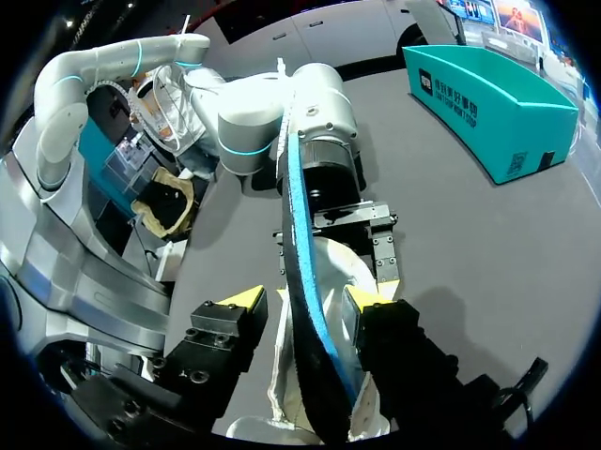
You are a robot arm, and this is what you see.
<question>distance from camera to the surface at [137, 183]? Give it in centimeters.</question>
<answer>149.3 centimeters</answer>
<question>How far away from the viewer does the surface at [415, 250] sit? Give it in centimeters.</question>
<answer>21.1 centimeters</answer>
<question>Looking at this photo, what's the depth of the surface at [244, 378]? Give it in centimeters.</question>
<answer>18.9 centimeters</answer>
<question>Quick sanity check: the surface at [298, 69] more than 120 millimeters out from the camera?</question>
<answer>Yes</answer>
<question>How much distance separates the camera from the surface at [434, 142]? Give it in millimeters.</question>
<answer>291 millimeters</answer>
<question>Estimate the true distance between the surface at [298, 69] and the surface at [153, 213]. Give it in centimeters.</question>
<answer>193.4 centimeters</answer>
